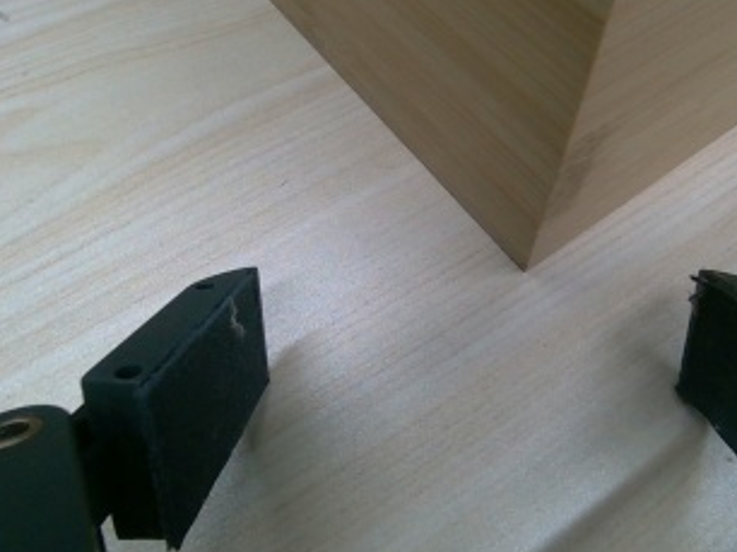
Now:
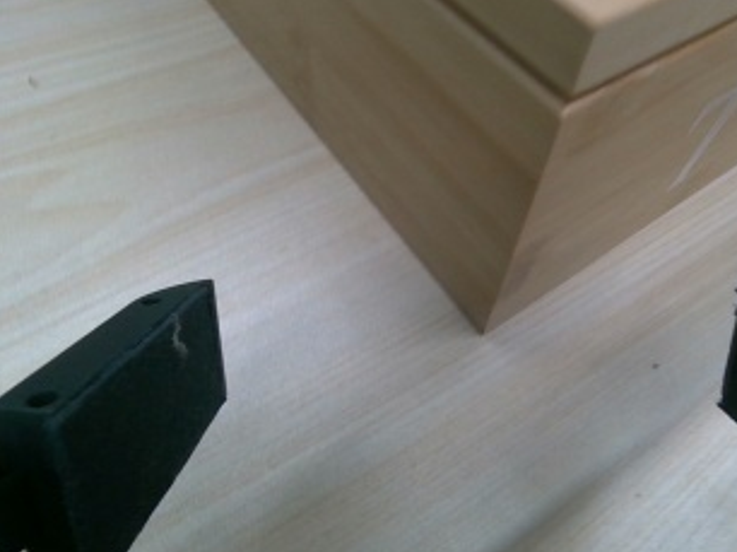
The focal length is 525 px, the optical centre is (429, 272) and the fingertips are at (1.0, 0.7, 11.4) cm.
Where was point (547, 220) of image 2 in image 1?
[608, 102]
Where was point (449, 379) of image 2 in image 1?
[485, 325]
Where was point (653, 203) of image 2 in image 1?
[733, 104]
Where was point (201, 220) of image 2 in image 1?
[190, 155]
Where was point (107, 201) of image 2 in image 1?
[84, 139]
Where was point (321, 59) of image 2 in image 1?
out of view
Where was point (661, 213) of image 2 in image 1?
out of view
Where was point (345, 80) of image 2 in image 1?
out of view
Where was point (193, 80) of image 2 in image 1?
[179, 4]
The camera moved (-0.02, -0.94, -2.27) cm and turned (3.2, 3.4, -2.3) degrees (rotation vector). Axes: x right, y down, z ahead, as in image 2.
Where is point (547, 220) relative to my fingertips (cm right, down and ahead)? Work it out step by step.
Match in image 1: (608, 102)
Lens distortion: small
With the camera's turn undone = (608, 102) rotated by (-3.2, -3.4, 2.3) degrees = (577, 143)
Parallax in y = 143 - 220 = -77 px
Pixels from centre = 143 - 272 = -129 px
Depth = (focal length × move down - pixels from centre × move ahead) / parallax = (525 × (-0.94) - (-129) × (-2.27)) / (-77) = (-493.5 - 292.83) / (-77) = -786.33 / (-77) = 10.2 cm
Right of the camera = (x - centre x) × depth / focal length = (547 - 429) × 10.2 / 525 = 2.3 cm
Down from the camera = (y - centre y) × depth / focal length = (220 - 272) × 10.2 / 525 = -1.0 cm
From the fingertips = (right, down, depth) - fingertips = (2.3, -1.0, 10.2) - (1.0, 0.7, 11.4) = (1.3, -1.7, -1.2) cm
If I closed now, would that point be between the fingertips? no
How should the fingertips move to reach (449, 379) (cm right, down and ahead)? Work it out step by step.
Match in image 1: (485, 325)
Lens distortion: small
With the camera's turn undone = (485, 325) rotated by (-3.2, -3.4, 2.3) degrees = (451, 356)
Parallax in y = 356 - 379 = -23 px
Pixels from centre = 356 - 272 = 84 px
Depth = (focal length × move down - pixels from centre × move ahead) / parallax = (525 × (-0.94) - 84 × (-2.27)) / (-23) = (-493.5 - (-190.68)) / (-23) = -302.82 / (-23) = 13.2 cm
Right of the camera = (x - centre x) × depth / focal length = (449 - 429) × 13.2 / 525 = 0.5 cm
Down from the camera = (y - centre y) × depth / focal length = (379 - 272) × 13.2 / 525 = 2.7 cm
From the fingertips = (right, down, depth) - fingertips = (0.5, 2.7, 13.2) - (1.0, 0.7, 11.4) = (-0.5, 2.0, 1.8) cm
If I closed now, would that point be between the fingertips? no
